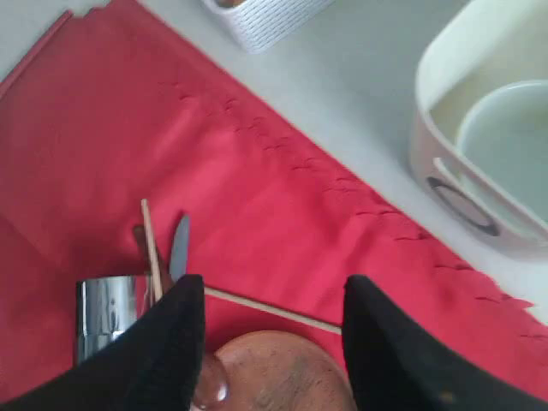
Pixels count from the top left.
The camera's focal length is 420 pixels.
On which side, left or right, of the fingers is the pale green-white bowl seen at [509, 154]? Right
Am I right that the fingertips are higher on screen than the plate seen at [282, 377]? Yes
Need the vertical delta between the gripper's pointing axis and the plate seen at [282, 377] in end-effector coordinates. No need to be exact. Down by 0.20 metres
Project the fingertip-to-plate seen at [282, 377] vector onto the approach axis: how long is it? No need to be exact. 0.18 metres
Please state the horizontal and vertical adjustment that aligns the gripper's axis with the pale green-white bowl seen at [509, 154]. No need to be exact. Right by 0.21 metres, down by 0.03 metres
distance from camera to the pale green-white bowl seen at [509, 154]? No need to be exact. 0.37 metres
